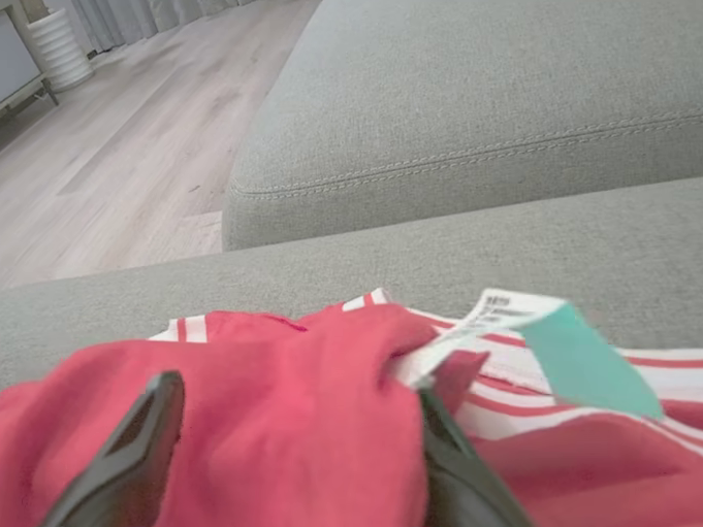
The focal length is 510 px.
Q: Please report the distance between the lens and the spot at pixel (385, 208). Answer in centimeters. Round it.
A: 42
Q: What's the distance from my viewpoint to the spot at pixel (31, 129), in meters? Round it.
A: 2.37
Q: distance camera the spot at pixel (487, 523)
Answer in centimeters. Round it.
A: 7
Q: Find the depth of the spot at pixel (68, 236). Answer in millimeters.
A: 1295
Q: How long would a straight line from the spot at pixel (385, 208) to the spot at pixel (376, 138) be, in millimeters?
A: 58
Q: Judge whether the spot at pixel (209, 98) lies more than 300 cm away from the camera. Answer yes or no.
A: No
